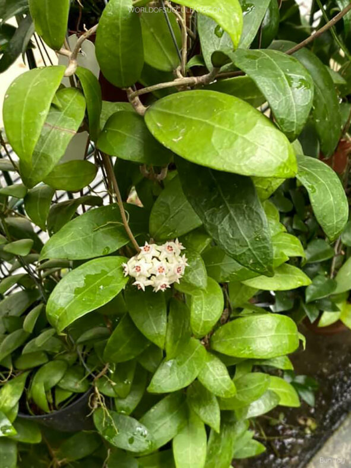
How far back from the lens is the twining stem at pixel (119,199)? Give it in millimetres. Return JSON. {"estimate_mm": 583}
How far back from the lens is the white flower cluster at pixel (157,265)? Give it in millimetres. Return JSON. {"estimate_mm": 574}
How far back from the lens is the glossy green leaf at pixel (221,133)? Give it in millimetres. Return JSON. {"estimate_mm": 485}
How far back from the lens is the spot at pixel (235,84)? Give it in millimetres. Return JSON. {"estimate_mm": 567}
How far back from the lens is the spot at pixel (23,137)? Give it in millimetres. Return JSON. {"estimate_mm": 485}
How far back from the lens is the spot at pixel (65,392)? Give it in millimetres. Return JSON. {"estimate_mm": 751}
